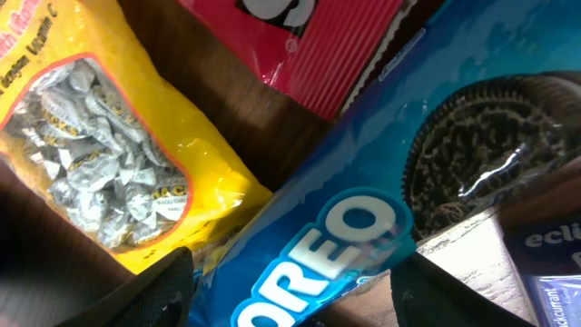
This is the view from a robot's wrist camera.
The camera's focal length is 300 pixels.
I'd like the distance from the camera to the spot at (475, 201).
Depth: 0.061 m.
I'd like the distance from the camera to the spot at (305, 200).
Depth: 0.078 m.
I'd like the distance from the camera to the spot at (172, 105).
Depth: 0.100 m.
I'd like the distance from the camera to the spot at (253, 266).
Depth: 0.091 m.
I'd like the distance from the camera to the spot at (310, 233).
Depth: 0.078 m.
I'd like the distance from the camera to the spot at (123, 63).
Depth: 0.096 m.
